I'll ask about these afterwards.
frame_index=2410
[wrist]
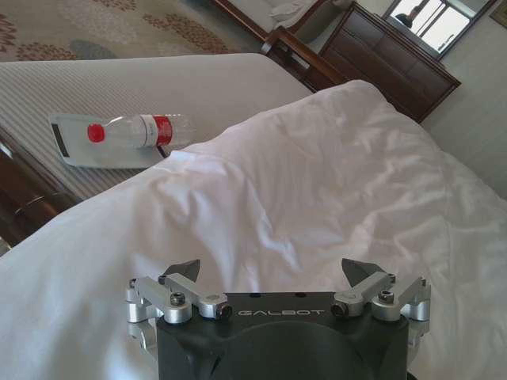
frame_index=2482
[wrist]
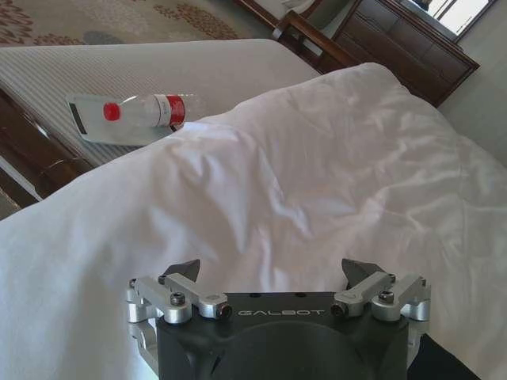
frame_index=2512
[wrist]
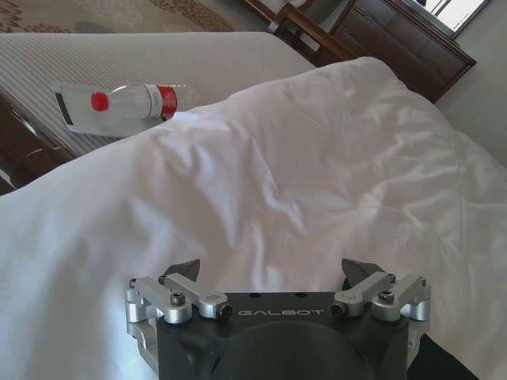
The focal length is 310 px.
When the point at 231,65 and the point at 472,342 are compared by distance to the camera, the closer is the point at 472,342.
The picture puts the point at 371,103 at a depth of 0.91 metres.
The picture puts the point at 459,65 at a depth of 2.54 metres.
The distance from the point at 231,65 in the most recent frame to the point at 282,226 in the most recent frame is 0.83 metres.
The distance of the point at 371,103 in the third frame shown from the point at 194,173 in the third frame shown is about 0.76 metres.
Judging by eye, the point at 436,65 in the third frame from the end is 2.60 metres from the camera.
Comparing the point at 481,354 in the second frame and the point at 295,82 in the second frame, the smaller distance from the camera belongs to the point at 481,354 in the second frame.
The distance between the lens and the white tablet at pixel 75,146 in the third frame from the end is 0.53 metres.
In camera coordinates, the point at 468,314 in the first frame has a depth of 0.51 metres.
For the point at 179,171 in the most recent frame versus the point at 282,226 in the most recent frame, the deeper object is the point at 282,226 in the most recent frame.
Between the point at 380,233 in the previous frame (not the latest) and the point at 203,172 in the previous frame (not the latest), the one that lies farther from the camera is the point at 380,233 in the previous frame (not the latest).
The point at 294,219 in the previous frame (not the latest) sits 0.40 metres from the camera.
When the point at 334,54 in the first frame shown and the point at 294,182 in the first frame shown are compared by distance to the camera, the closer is the point at 294,182 in the first frame shown.
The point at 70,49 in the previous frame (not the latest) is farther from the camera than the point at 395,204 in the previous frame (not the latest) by 0.12 metres.
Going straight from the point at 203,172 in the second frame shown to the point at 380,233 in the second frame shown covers 0.28 metres.
